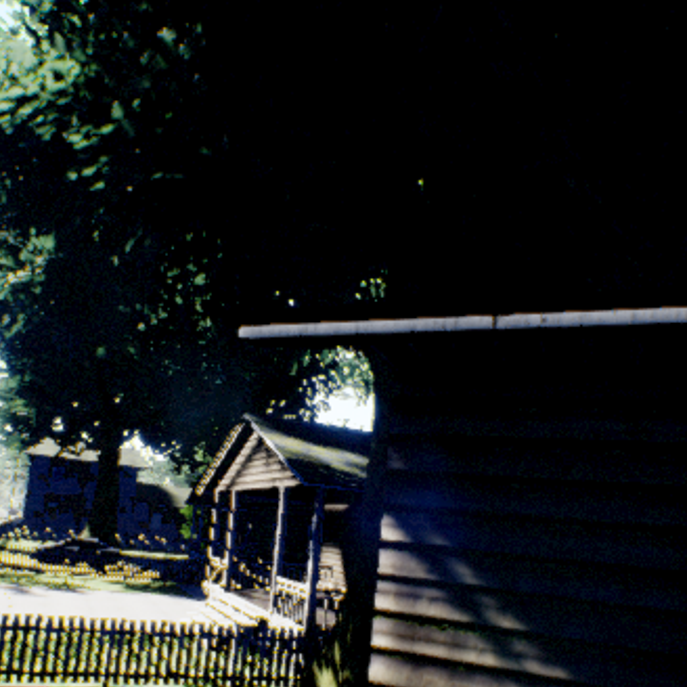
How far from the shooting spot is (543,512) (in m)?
4.05

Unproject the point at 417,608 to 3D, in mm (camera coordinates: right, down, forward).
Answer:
(474, 1710, 4110)

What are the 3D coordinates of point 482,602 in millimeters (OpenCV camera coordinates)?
(855, 1611, 3994)

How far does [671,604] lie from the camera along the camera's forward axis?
3668 mm

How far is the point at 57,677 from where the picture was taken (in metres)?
11.8

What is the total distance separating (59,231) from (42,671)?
29.1 ft

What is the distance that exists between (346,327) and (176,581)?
1332 inches

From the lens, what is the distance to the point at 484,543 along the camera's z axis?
4.10 m

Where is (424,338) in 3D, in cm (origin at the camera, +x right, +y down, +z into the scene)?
(39, 0, 345)

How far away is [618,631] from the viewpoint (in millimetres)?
3705

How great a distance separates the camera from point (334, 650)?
12504mm

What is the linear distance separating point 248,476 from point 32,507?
4893 cm

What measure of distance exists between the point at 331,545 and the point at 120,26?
21.6m

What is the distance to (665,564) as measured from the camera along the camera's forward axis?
3744mm

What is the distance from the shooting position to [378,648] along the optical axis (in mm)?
4117

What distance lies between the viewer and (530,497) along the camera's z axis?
4099 mm

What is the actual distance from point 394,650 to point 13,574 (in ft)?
98.4

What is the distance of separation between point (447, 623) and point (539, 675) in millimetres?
600
